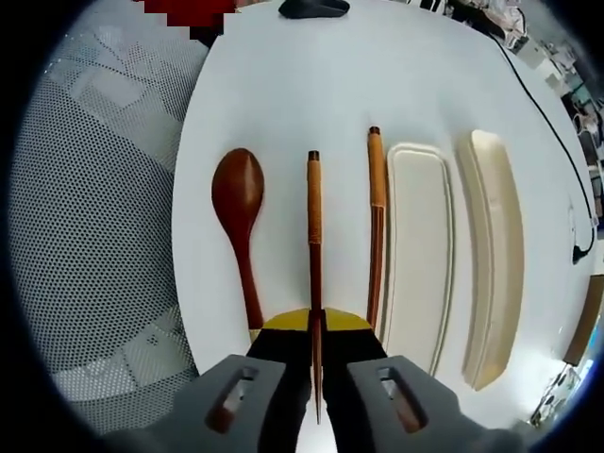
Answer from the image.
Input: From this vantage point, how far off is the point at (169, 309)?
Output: Approximately 0.141 metres.
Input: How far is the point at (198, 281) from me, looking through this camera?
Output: Approximately 0.131 metres.
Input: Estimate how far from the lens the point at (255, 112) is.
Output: Approximately 0.146 metres.
